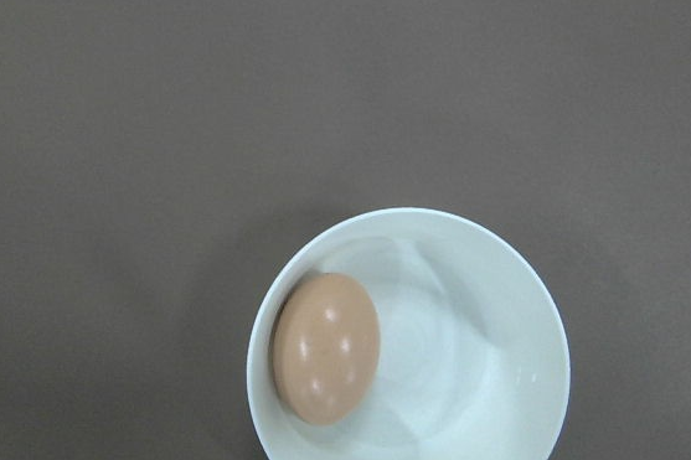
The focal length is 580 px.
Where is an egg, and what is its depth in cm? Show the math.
Location: (325, 341)
Edges: (325, 274), (325, 424)
Apparent size = 424 − 274 = 150 px
True size ≈ 5.6 cm
Depth = focal length × true size / apparent size = 580 × 5.6 / 150 = 21.7 cm
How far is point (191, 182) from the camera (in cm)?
25.5
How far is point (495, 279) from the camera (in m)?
0.23
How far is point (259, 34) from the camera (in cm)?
26.3
